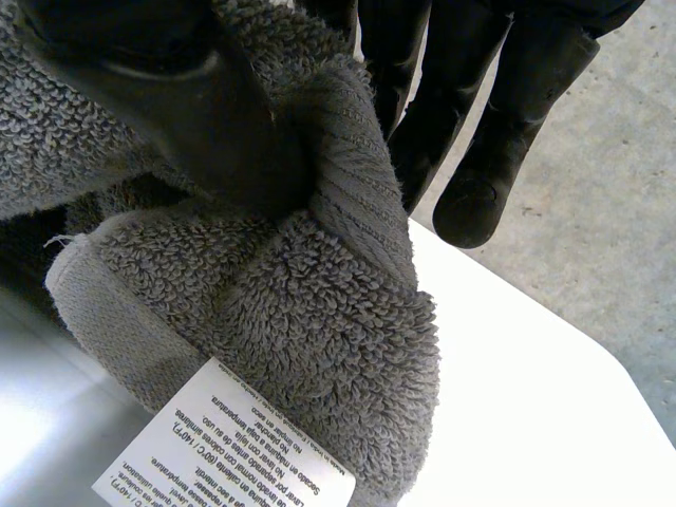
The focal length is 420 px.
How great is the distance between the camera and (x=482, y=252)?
649 millimetres

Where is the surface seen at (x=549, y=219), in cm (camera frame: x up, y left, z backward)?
(4.5, -31.5, -60.4)

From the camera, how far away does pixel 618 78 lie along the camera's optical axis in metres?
0.532

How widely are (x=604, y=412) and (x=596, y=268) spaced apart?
0.240 m

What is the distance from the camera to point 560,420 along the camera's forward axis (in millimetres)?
382

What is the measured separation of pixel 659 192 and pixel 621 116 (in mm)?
115

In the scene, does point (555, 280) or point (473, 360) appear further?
point (555, 280)

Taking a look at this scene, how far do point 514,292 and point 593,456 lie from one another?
11.49 inches

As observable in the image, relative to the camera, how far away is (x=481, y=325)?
1.541 feet

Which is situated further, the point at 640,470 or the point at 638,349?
the point at 638,349

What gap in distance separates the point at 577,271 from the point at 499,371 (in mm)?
301

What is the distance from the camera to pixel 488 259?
25.51 inches

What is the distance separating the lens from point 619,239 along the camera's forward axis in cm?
58.4

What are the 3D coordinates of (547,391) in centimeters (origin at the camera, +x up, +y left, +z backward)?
(-14.3, -21.5, -41.7)

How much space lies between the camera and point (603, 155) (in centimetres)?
56.1

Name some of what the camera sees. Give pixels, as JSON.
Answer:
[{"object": "white care label", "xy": [227, 459]}]

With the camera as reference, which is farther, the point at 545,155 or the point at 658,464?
the point at 545,155

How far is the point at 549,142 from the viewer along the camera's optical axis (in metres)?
0.576
